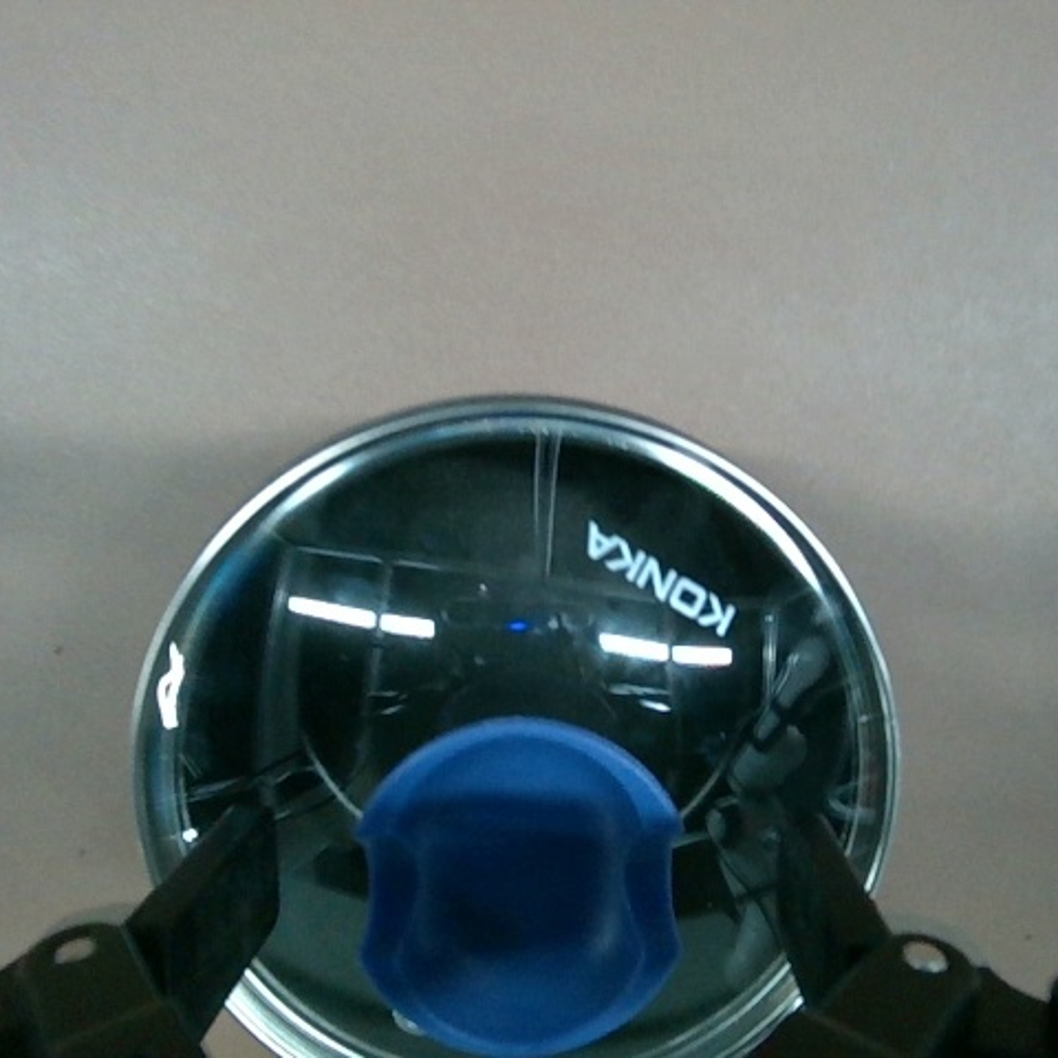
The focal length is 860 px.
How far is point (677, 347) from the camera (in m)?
0.264
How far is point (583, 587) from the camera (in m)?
0.187
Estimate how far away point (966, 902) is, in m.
0.295
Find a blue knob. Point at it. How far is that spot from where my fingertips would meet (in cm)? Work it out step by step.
Where the fingertips would meet: pixel (528, 861), depth ≈ 16.4 cm
Blue knob: pixel (510, 871), depth ≈ 14.6 cm
Forward = object depth - fingertip depth = 14.6 - 16.4 = -1.8 cm
Right of the fingertips ≈ -0.2 cm
Down from the fingertips ≈ -0.5 cm
Distance = √(forward² + right² + down²) = √((-1.8)² + (-0.2)² + (-0.5)²) = 1.9 cm
